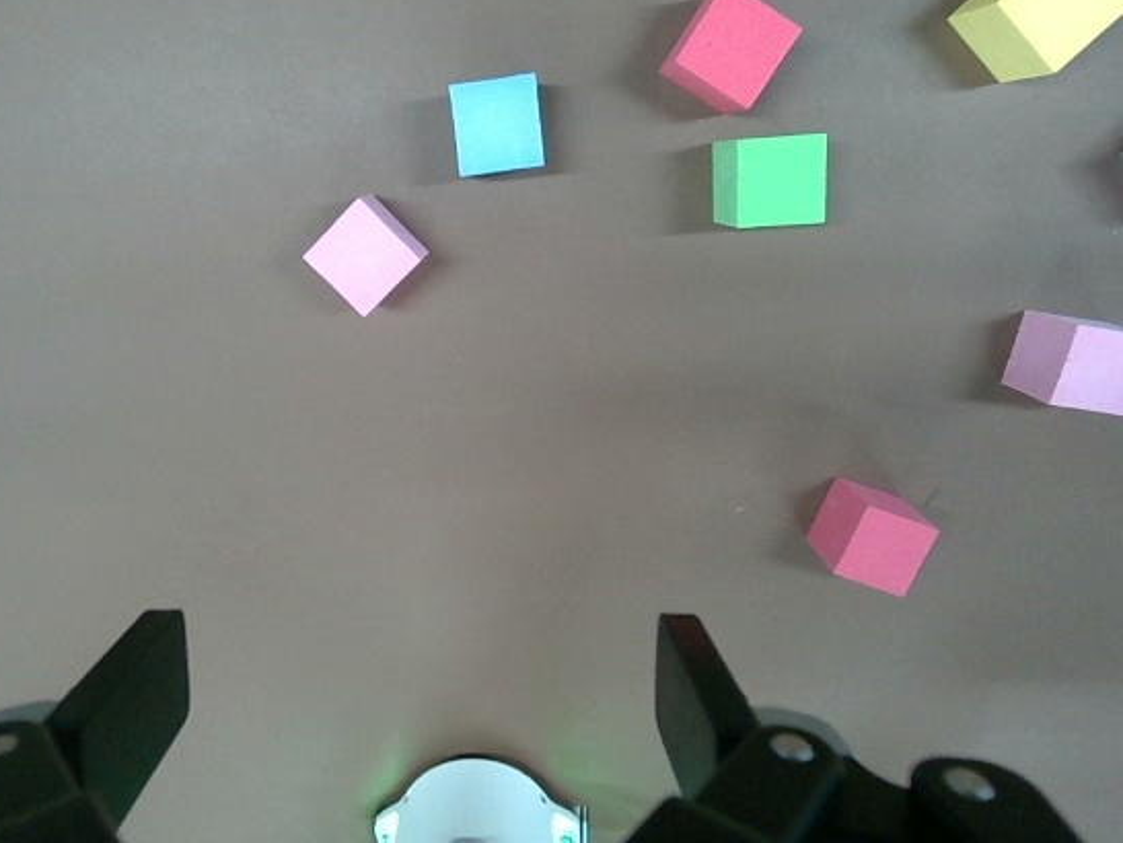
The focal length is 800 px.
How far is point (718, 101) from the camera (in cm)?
56.3
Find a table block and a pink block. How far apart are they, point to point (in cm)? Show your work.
Table block: pixel (1066, 360), depth ≈ 55.5 cm
Pink block: pixel (737, 40), depth ≈ 52.1 cm
Offset in the image plane ≈ 32.2 cm
Depth offset = 55.5 - 52.1 = 3.4 cm
Total distance = sqrt(offset in the image plane^2 + depth offset^2) = sqrt(32.2^2 + 3.4^2) = 32.4 cm
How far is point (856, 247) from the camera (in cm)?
60.9
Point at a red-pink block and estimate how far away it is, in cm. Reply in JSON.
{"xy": [868, 535], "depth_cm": 59.7}
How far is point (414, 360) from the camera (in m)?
0.642
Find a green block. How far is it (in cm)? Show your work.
Location: (768, 179)
Edges: (715, 183), (826, 179)
Size in the image = sqrt((826 - 715)^2 + (183 - 179)^2) = 111 px
True size ≈ 7.4 cm
Depth = focal length * true size / size in the image = 800 * 7.4 / 111 = 53.3 cm
